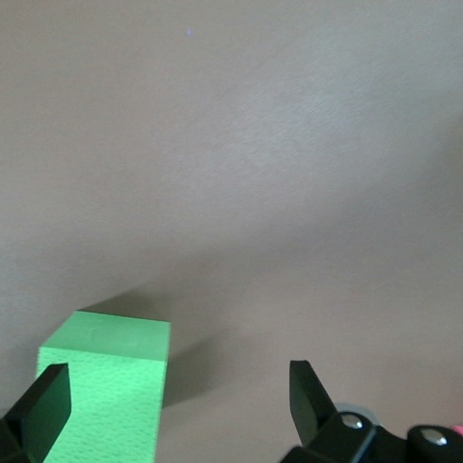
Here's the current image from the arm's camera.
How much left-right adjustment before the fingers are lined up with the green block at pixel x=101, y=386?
left 38 millimetres

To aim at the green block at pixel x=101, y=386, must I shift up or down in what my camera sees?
down

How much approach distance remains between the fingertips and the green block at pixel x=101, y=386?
about 12 millimetres

